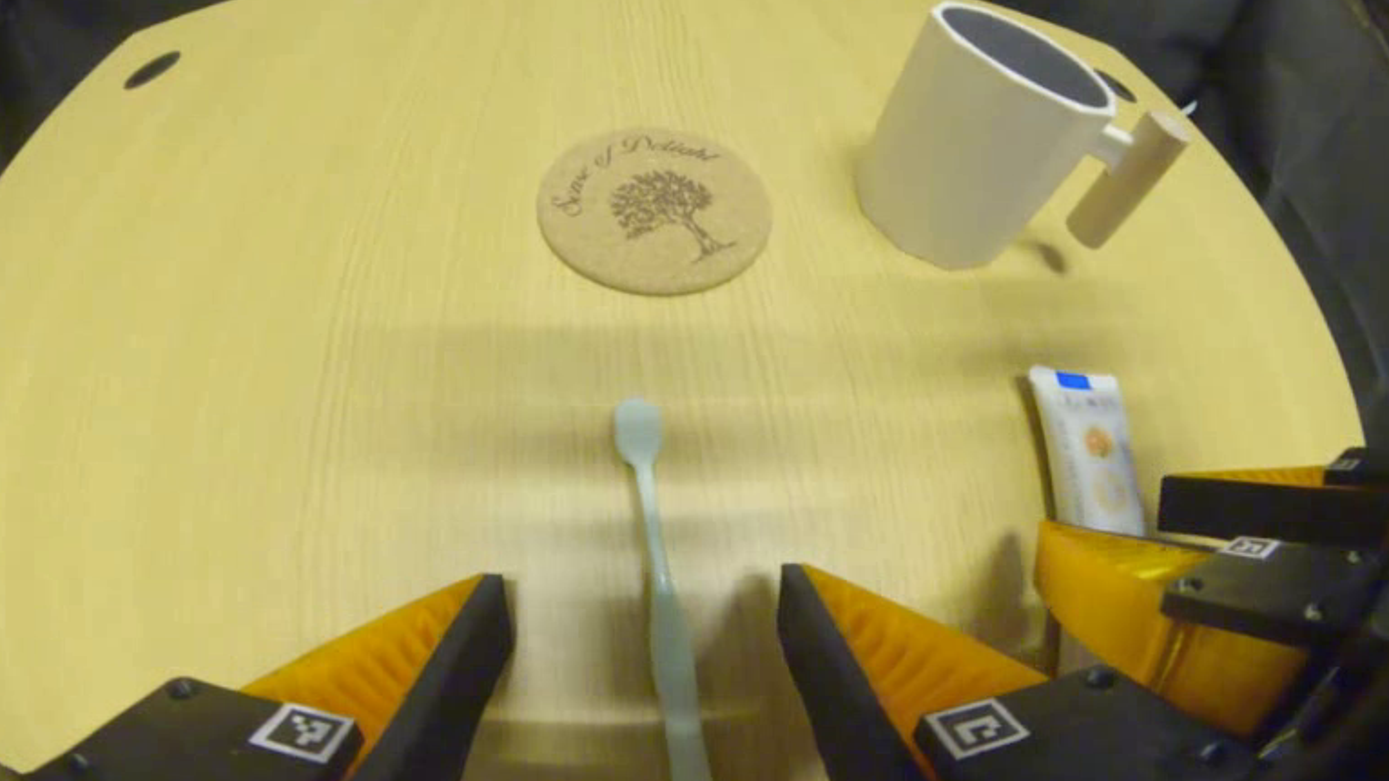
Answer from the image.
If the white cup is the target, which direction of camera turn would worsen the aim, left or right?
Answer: Left
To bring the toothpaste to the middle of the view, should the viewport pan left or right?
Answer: Right
